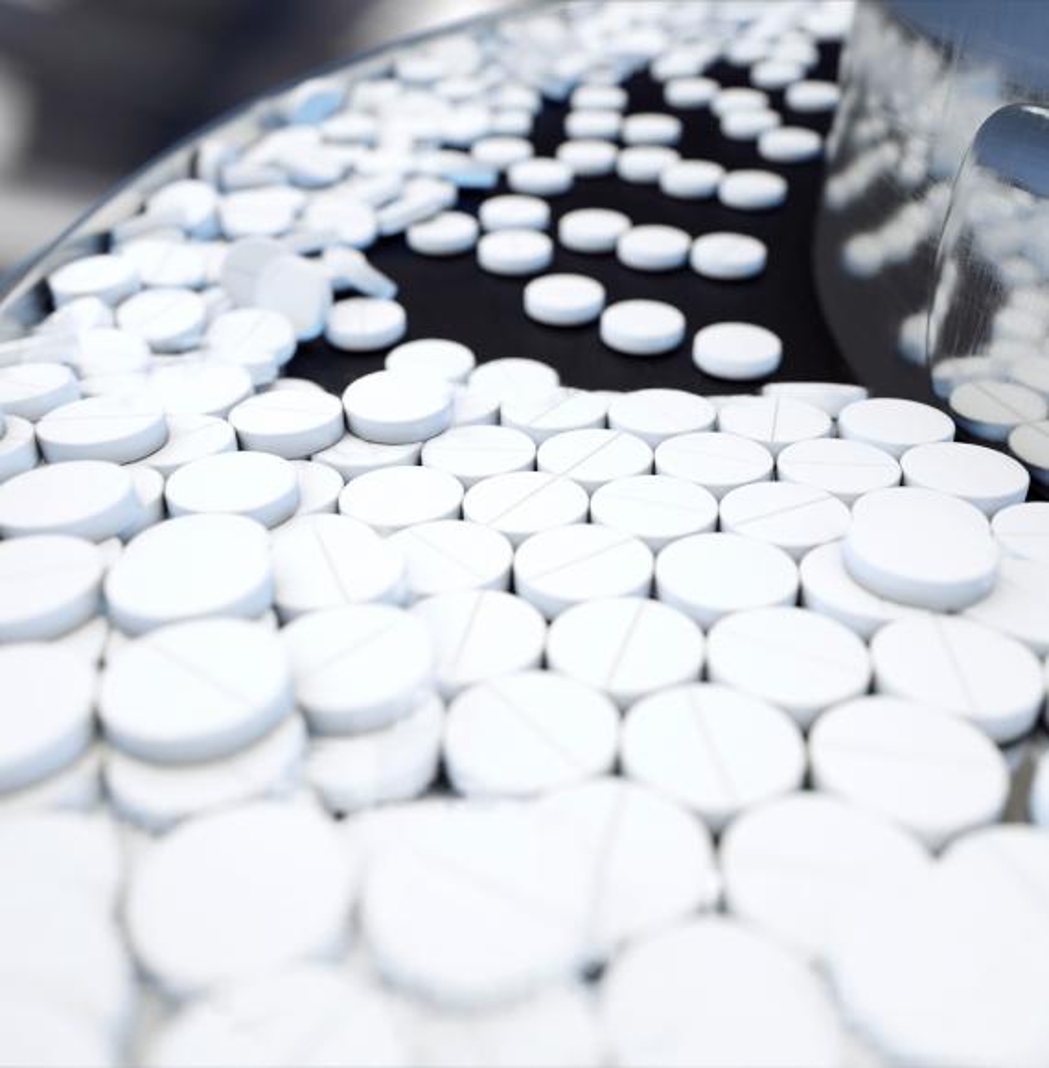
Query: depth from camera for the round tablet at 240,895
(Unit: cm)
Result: Relative to the camera, the round tablet at 240,895 sits at a depth of 7 centimetres.
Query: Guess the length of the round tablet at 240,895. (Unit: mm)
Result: Judging from the image, the round tablet at 240,895 is about 10 millimetres long.
